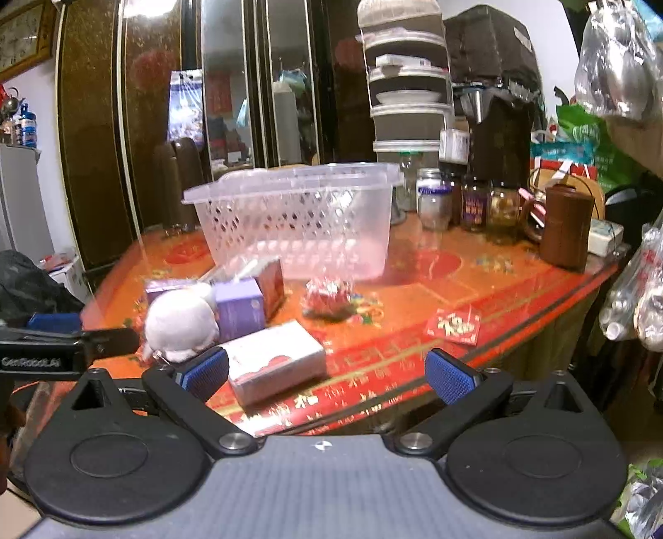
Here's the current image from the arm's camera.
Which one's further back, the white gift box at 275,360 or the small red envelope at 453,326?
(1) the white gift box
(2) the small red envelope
2
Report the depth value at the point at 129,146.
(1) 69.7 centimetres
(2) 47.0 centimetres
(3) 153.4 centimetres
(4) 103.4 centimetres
4
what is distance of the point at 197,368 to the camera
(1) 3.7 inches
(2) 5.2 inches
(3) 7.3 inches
1
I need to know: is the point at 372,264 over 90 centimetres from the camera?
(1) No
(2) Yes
1
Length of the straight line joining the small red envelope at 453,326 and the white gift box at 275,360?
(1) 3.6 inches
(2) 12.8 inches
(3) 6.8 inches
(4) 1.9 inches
3
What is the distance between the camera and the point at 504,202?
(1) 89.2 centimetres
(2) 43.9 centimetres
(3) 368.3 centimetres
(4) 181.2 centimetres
2
